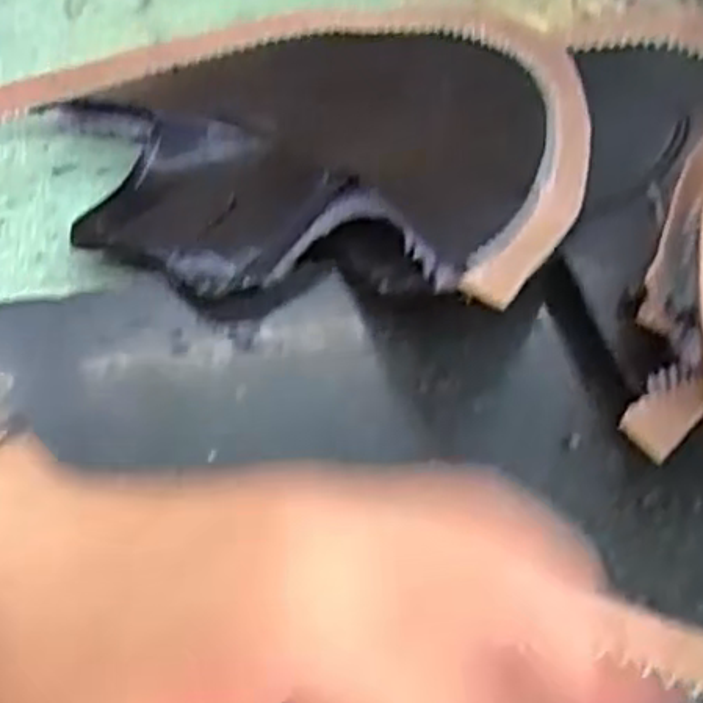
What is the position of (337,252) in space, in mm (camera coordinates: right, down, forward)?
(-5, -36, 360)

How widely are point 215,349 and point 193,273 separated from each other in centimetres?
2.9

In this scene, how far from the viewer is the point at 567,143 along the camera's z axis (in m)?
0.38

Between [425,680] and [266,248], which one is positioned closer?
[425,680]

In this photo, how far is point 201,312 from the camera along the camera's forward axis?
336 millimetres

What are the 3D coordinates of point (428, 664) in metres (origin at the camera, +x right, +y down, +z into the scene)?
(0.013, 0.054, 0.178)

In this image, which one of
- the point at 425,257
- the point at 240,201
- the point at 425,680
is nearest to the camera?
the point at 425,680

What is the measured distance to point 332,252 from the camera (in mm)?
360

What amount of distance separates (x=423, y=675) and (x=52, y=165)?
12.45 inches

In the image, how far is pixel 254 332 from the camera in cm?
33.5

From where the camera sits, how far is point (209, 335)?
13.18 inches

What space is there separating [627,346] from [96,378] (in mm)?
178

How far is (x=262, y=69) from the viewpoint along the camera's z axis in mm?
464

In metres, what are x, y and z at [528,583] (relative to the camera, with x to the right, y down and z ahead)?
(0.034, 0.045, 0.201)

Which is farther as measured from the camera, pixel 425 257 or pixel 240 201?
pixel 240 201

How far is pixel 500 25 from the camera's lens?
1.522 feet

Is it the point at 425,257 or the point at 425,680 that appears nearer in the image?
the point at 425,680

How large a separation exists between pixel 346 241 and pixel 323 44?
0.16m

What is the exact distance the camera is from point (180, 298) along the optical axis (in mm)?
340

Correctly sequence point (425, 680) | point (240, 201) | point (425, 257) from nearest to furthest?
point (425, 680)
point (425, 257)
point (240, 201)

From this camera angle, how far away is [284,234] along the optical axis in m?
0.34

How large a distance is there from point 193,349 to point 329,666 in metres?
0.18

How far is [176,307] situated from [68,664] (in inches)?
7.20
